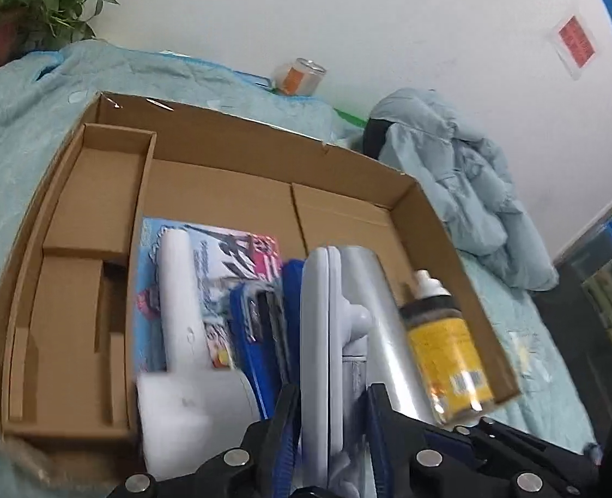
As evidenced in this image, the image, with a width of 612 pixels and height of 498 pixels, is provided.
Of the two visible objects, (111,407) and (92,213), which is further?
(92,213)

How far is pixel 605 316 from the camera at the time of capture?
66.33 inches

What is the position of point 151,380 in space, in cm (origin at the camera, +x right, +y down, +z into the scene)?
(-7.8, 6.1, 14.3)

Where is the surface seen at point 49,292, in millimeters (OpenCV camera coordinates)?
(-182, 21, 185)

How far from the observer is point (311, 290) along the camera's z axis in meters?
0.117

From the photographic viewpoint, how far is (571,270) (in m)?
2.006

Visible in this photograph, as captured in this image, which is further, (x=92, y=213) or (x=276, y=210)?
(x=276, y=210)

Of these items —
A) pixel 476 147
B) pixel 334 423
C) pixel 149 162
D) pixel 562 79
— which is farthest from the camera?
pixel 562 79

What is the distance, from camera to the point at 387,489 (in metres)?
0.061

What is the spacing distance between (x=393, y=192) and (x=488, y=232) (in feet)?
0.729

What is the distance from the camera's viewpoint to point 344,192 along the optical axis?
19.66 inches

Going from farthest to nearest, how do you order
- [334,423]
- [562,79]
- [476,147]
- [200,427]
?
[562,79]
[476,147]
[200,427]
[334,423]

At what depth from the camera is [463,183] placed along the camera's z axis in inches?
22.59

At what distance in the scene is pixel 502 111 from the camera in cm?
103.4

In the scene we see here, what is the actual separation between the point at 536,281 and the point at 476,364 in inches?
18.16

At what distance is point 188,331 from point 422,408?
0.535 feet

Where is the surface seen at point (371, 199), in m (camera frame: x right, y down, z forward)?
(0.102, -0.079, 0.521)

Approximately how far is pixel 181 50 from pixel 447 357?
87.1cm

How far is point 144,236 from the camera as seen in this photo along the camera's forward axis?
10.03 inches

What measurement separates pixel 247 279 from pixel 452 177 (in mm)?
459

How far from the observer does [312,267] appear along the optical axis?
0.395 feet

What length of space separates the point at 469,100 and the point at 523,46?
0.311 metres

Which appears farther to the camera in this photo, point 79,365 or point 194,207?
point 194,207
